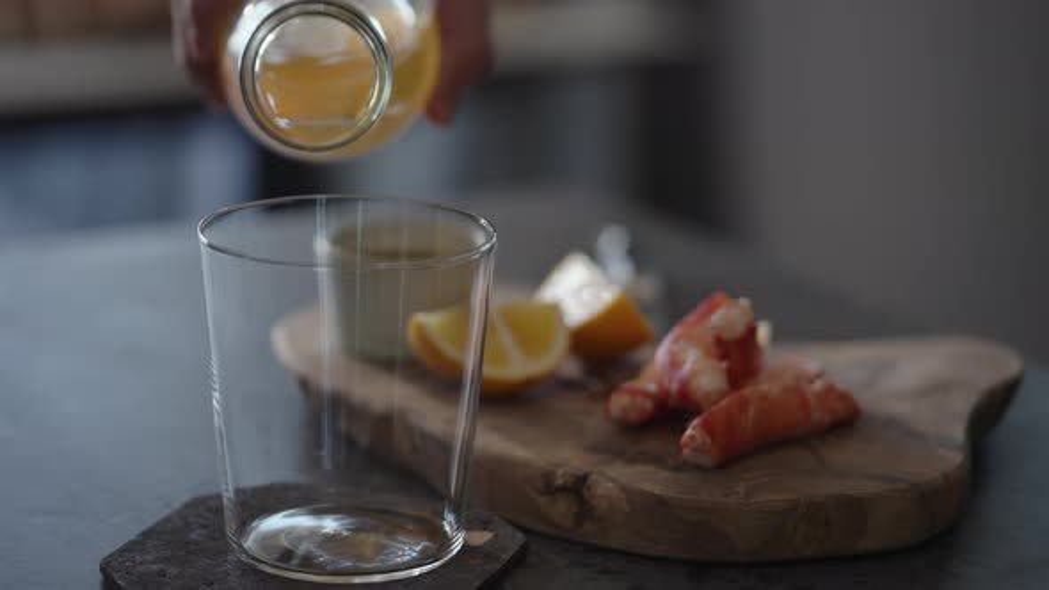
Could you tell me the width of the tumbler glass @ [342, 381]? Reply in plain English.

8.4 centimetres or so.

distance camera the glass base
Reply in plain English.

That's 68.6 centimetres.

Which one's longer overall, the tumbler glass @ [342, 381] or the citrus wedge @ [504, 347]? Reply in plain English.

Probably the tumbler glass.

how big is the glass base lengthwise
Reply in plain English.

I'd put the glass base at 7.1 centimetres.

